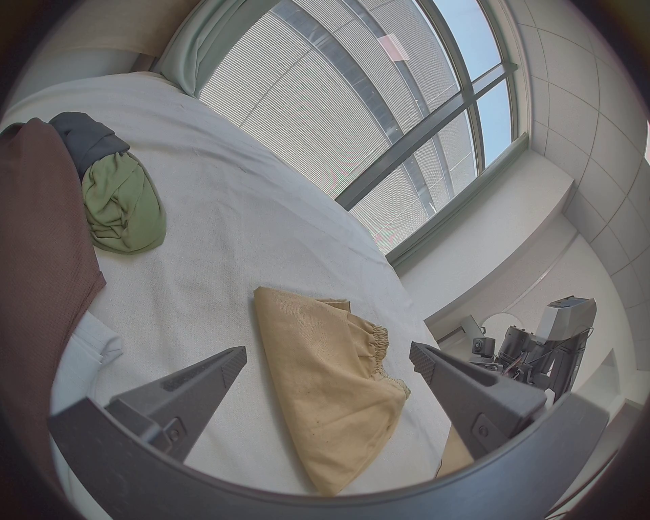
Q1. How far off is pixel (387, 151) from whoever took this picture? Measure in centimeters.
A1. 125.6 cm.

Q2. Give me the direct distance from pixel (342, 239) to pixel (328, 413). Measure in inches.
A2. 24.8 in.

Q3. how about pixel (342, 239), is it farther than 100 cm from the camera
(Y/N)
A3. N.

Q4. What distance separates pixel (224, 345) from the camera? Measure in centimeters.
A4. 15.5 cm.

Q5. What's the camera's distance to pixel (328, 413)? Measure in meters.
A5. 0.145 m.

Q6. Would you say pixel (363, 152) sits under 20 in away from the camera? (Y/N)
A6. N.

